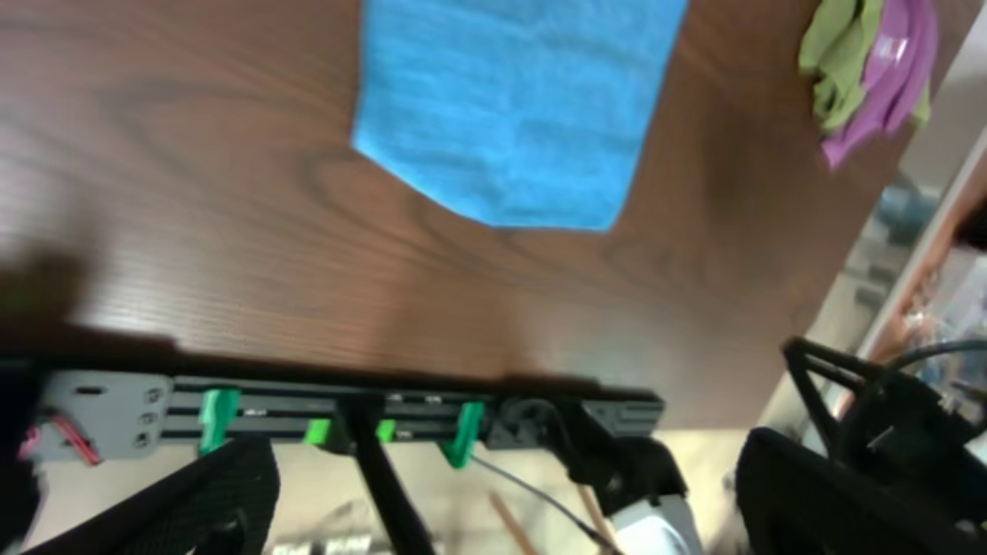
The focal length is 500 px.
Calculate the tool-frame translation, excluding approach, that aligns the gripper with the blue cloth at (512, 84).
right by 1.2 centimetres, then up by 3.4 centimetres
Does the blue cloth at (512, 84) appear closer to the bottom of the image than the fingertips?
no
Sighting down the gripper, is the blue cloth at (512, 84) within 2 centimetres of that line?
no
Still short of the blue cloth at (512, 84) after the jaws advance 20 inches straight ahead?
no
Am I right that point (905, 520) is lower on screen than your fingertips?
yes
